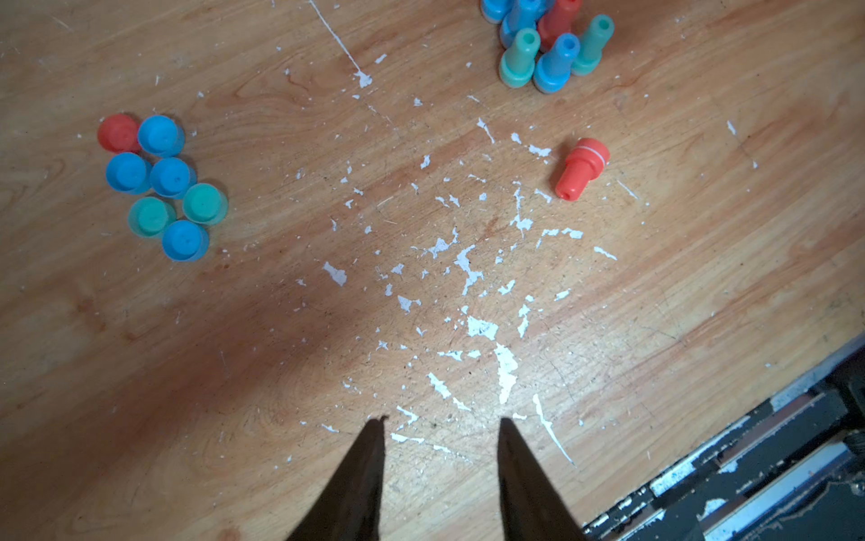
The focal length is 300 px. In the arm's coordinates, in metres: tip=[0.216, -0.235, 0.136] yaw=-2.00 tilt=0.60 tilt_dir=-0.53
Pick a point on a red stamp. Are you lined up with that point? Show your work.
Red stamp: at (582, 169)
Going straight down, the gripper lands at: (425, 360)
Gap right in the picture: about 0.112 m
Gap up in the picture: about 0.127 m
Picture right, in the arm's axes = (cos(yaw), sin(yaw)) = (cos(-2.00), sin(-2.00)) = (-0.416, -0.909)
Picture up, in the arm's axes = (-sin(yaw), cos(yaw)) = (0.909, -0.416)
Move = gap right * picture right + gap up * picture up = 0.112 * (-0.416, -0.909) + 0.127 * (0.909, -0.416) = (0.069, -0.155) m
New position = tip + move = (0.216, -0.235) + (0.069, -0.155) = (0.285, -0.390) m
Length of the move = sqrt(0.069^2 + (-0.155)^2) = 0.170 m
Lined up (within 0.02 m)? 0.170 >= 0.02, so no
